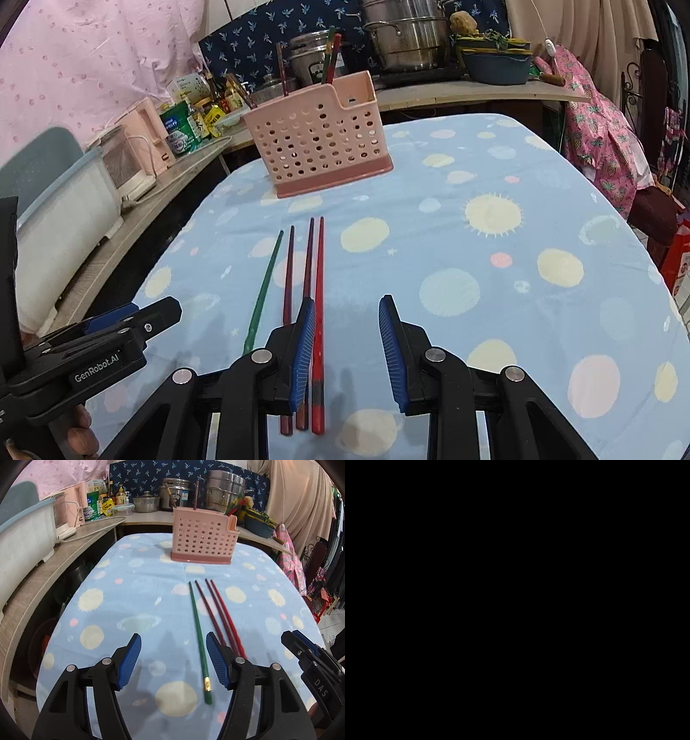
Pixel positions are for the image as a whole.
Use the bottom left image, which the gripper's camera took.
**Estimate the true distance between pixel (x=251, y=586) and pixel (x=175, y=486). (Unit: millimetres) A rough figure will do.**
Approx. 793 millimetres.

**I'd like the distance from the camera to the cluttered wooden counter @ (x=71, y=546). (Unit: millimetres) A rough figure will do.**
Approx. 295 millimetres.

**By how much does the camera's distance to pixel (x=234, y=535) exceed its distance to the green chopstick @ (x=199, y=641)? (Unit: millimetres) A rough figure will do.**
Approx. 112 millimetres.

